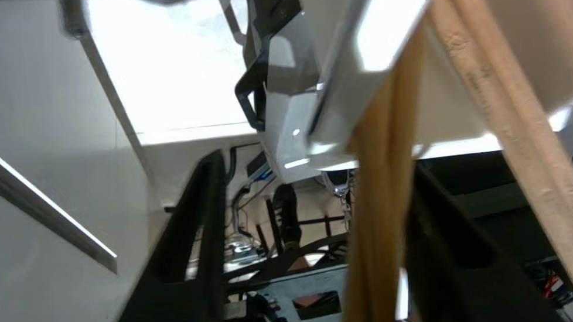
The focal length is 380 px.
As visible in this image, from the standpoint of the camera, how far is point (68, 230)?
0.471 meters

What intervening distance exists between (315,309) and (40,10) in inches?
20.59

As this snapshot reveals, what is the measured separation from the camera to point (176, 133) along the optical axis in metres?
1.072

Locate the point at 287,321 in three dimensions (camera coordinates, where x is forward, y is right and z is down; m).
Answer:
(0.457, 0.001, 0.197)

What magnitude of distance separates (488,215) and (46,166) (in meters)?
0.497

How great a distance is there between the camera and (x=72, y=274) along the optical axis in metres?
0.465

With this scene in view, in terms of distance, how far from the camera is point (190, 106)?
983 mm

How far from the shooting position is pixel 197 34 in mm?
780

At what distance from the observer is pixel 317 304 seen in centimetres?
44.0

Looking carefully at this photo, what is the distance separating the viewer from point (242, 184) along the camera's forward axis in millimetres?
1415

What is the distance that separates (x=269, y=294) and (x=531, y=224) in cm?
27.9

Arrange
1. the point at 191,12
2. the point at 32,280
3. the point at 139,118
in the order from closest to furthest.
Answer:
1. the point at 32,280
2. the point at 191,12
3. the point at 139,118

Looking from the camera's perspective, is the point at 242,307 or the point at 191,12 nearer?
the point at 242,307

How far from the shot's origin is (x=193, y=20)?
750mm

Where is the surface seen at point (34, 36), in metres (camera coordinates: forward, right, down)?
(0.460, -0.309, -0.152)

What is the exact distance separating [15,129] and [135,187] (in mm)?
547

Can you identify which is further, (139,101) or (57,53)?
(139,101)
